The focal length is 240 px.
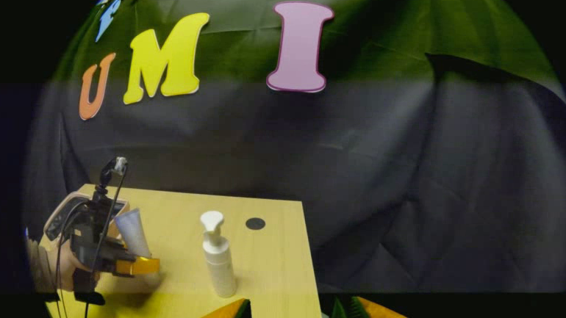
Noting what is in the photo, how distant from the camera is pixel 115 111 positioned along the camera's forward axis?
712 millimetres

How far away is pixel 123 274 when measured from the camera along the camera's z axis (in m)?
0.28

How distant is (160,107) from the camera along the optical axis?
2.397 ft

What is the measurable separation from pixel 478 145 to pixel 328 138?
520mm

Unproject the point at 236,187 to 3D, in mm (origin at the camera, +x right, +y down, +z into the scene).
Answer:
(-161, 107, 823)

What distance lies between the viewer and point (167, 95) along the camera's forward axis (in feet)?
2.35

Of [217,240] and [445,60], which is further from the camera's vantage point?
[445,60]

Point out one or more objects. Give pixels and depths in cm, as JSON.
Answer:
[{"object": "pump bottle", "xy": [217, 257], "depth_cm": 35.6}]

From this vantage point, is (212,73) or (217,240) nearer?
(217,240)

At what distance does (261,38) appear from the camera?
25.77 inches

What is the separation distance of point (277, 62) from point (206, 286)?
0.69 metres

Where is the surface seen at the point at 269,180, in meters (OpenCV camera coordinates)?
(-0.045, 0.080, 0.815)

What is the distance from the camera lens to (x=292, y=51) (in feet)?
2.20

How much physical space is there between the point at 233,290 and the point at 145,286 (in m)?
0.21

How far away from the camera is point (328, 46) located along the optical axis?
0.67m

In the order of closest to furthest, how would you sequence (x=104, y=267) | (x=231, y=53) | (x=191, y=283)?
(x=104, y=267) → (x=191, y=283) → (x=231, y=53)

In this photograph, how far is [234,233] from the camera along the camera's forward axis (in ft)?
2.00

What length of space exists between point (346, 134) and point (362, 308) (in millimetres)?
707
